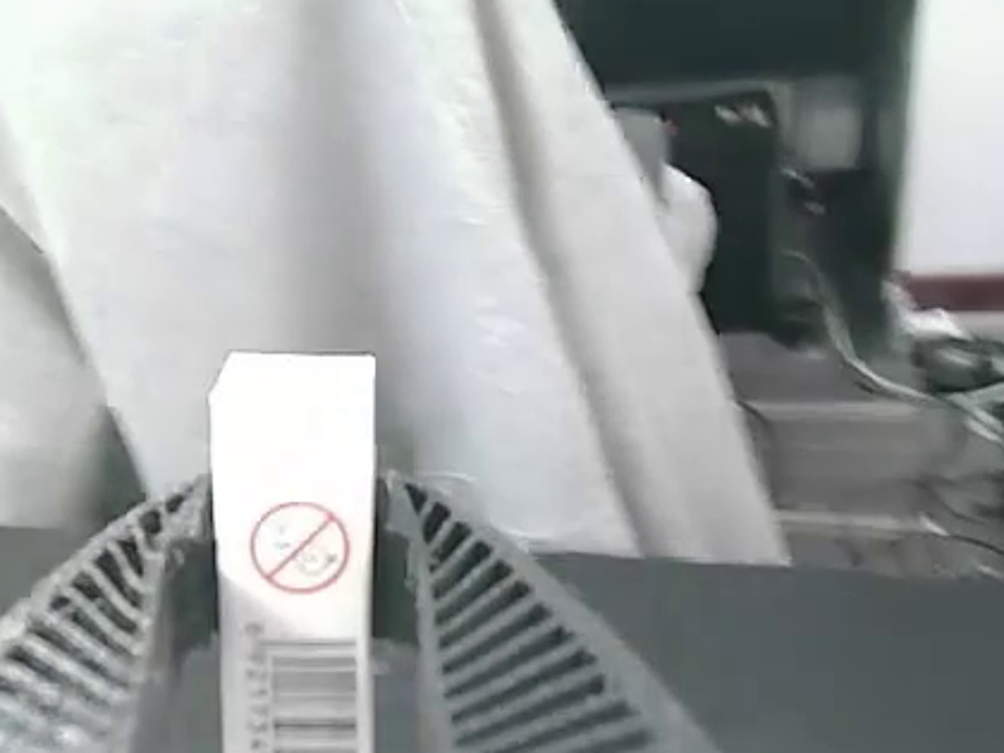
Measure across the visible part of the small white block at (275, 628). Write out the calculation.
Real span ≈ 1.7 cm
Endpoints: (221, 628), (371, 628)
Span in pixels = 371 - 221 = 150 px
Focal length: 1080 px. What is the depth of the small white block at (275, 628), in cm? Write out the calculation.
Depth = focal length * real span / span in pixels = 1080 * 1.7 / 150 = 12.2 cm
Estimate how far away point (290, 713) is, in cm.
12.7
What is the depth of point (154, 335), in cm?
54.2
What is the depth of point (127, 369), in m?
0.547
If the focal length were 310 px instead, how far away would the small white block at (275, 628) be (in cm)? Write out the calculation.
Depth = focal length * real span / span in pixels = 310 * 1.7 / 150 = 3.5 cm
